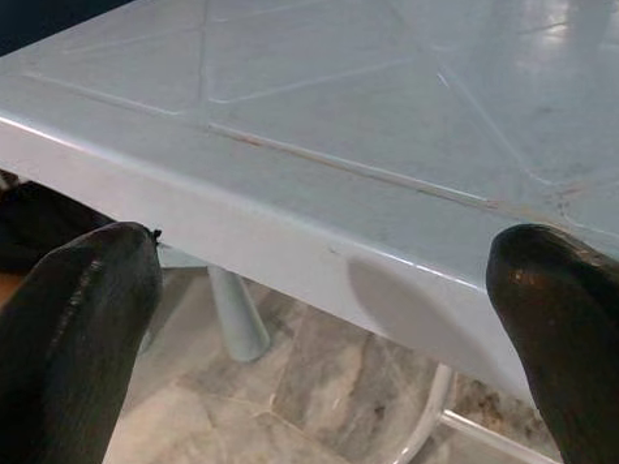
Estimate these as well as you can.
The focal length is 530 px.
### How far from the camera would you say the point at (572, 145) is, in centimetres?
Its depth is about 18.8cm.

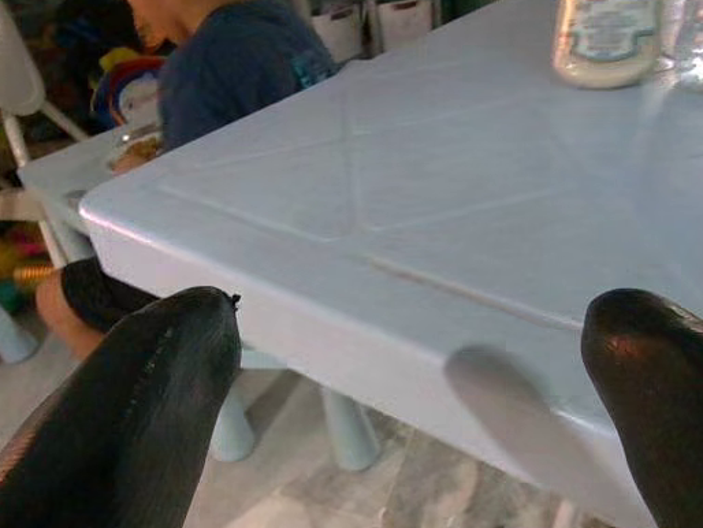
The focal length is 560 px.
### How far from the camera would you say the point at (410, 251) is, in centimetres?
Its depth is about 22.8cm.

